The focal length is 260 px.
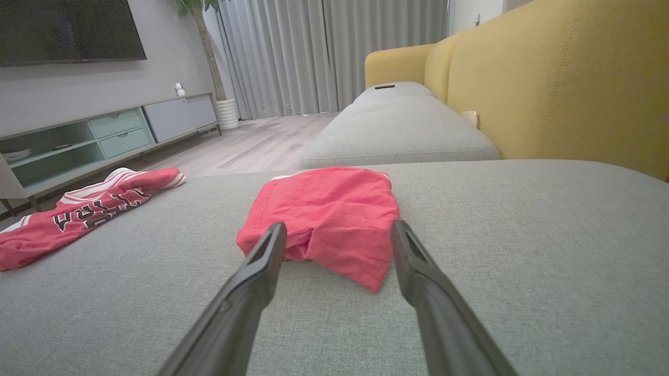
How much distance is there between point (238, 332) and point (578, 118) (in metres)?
0.714

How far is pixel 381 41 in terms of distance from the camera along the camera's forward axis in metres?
3.363

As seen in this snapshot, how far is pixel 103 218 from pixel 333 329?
43.2cm

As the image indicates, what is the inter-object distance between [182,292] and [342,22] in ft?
13.172

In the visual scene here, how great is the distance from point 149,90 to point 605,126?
3447mm

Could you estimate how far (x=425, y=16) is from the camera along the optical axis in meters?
3.135

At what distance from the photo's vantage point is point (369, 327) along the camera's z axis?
0.644 ft

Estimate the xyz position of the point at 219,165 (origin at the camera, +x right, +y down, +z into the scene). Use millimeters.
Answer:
(-908, -341, 2026)

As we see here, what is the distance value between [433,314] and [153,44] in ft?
12.097

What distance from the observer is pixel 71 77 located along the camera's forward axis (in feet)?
6.322

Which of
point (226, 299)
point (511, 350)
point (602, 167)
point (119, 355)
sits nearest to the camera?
point (226, 299)

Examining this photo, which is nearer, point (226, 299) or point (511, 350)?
point (226, 299)

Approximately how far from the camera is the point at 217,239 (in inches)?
12.35

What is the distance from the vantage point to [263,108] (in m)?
4.125

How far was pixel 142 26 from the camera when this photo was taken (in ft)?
8.256

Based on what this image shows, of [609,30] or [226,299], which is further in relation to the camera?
[609,30]

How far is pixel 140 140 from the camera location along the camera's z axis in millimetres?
2165

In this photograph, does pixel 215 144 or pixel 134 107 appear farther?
pixel 215 144

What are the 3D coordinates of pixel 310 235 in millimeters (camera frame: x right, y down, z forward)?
(-21, 23, 222)

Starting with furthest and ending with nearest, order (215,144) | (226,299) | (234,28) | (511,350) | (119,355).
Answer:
(234,28) → (215,144) → (119,355) → (511,350) → (226,299)

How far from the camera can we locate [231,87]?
3.963 metres

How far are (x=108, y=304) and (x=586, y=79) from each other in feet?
2.695

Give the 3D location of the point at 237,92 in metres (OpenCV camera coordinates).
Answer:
(-1.554, -1.872, 4.085)
